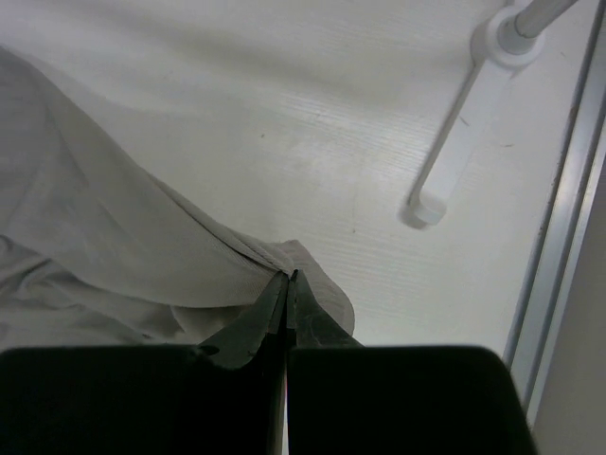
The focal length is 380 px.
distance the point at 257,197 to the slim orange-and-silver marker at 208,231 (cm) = Not visible.
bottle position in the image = Not found.
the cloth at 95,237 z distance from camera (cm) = 33.5
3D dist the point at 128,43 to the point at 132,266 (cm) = 20.4
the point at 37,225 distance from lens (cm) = 33.0
